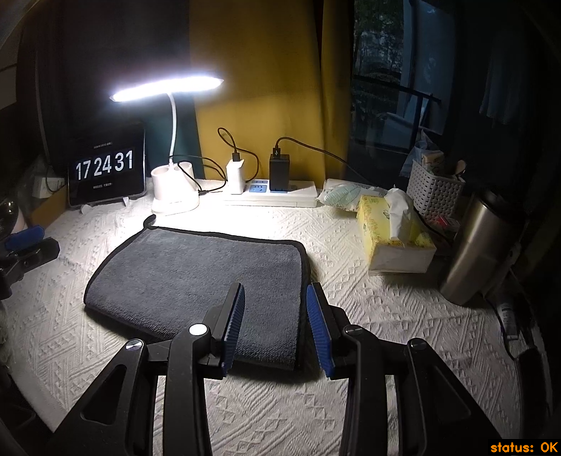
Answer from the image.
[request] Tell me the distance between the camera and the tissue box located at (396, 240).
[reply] Approx. 24.4 centimetres.
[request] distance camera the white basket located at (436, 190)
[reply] Approx. 34.0 centimetres.
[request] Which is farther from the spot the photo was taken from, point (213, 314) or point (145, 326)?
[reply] Point (145, 326).
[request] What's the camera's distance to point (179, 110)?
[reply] Approx. 40.7 centimetres.
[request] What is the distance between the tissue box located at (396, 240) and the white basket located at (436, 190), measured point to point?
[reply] Approx. 20.1 centimetres.
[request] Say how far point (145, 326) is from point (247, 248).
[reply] Approx. 18.4 centimetres.
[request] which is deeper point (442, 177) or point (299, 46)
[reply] Point (442, 177).
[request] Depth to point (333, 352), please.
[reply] Approx. 7.1 centimetres.
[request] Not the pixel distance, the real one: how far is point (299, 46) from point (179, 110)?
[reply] Approx. 29.2 centimetres.
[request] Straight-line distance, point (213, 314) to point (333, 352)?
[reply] Approx. 5.3 centimetres.
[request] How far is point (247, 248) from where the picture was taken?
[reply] Approx. 32.6 centimetres.
